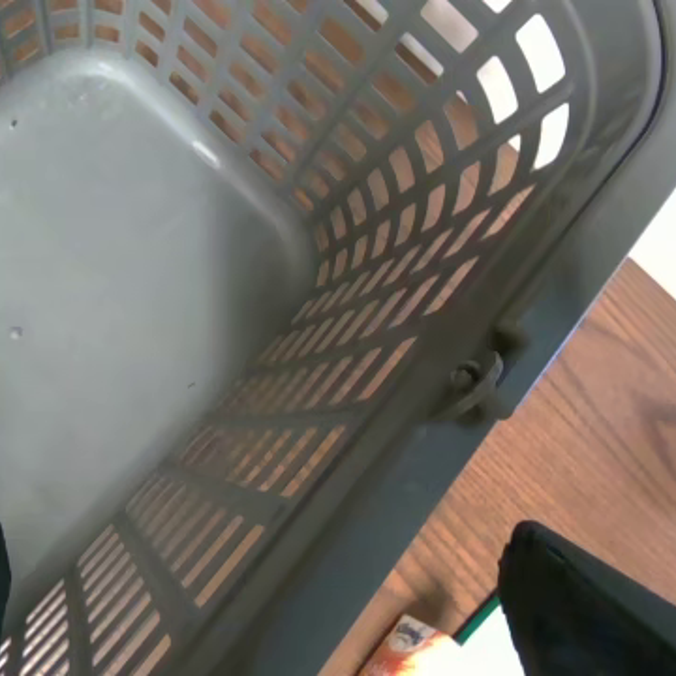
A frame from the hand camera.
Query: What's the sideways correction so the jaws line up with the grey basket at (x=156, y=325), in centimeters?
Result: 5.8 cm to the left.
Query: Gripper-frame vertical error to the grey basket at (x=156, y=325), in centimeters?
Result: 8.9 cm down.
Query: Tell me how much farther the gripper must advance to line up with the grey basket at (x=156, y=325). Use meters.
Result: 0.276 m.
